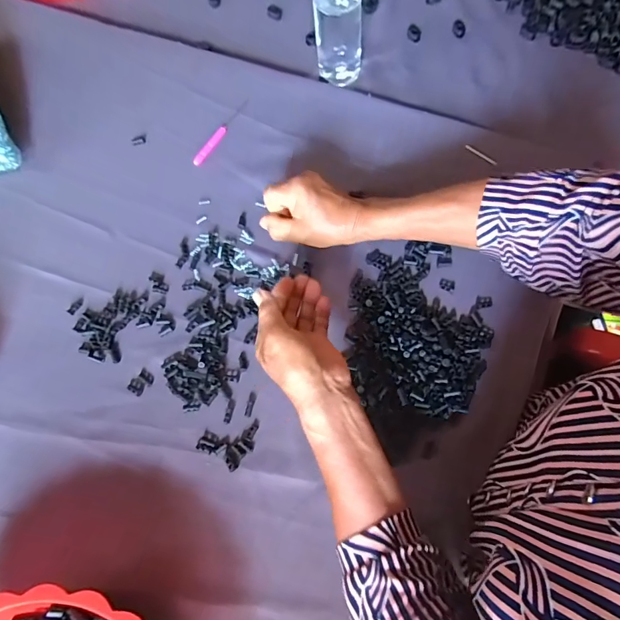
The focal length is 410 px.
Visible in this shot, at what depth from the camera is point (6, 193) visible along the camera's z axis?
57.0 cm

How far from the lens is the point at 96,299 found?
1.634 feet

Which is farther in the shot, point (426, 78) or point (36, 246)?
point (426, 78)

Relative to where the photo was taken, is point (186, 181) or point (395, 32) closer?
point (186, 181)

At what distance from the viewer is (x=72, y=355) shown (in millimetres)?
467

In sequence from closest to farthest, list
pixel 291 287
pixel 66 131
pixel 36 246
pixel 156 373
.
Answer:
pixel 291 287 → pixel 156 373 → pixel 36 246 → pixel 66 131

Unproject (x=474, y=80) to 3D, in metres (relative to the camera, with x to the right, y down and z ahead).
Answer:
(0.230, -0.312, 0.601)

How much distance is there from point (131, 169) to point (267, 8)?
34.9 centimetres

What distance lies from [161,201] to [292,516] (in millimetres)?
407

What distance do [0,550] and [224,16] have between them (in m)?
0.755

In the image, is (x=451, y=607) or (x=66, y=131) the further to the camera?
(x=66, y=131)

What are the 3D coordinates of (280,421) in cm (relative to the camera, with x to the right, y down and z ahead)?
(-2.9, 11.7, 41.8)

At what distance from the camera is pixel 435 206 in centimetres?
40.6

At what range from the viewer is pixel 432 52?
636 mm

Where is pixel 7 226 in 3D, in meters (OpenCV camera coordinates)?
(-0.373, -0.098, 0.554)

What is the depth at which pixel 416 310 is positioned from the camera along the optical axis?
0.446m

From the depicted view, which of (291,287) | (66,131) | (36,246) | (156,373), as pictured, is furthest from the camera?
(66,131)

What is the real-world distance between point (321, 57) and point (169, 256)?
36.5 centimetres

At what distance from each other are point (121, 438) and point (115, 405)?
3.6 cm

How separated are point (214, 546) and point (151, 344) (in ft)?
0.722

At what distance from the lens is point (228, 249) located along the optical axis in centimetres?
50.5

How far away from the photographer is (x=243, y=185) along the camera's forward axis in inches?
21.39

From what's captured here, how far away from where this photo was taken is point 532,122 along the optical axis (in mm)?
553
